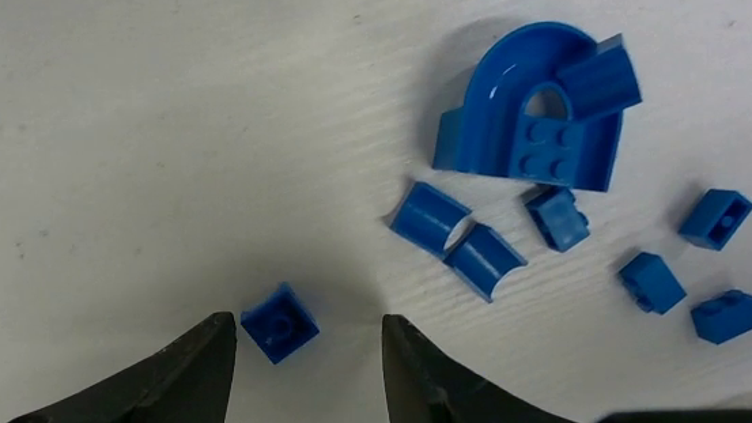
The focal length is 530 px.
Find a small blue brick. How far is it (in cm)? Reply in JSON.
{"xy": [649, 279], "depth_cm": 15.4}
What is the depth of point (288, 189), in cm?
14.7
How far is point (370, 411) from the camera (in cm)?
16.2
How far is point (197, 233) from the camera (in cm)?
14.7
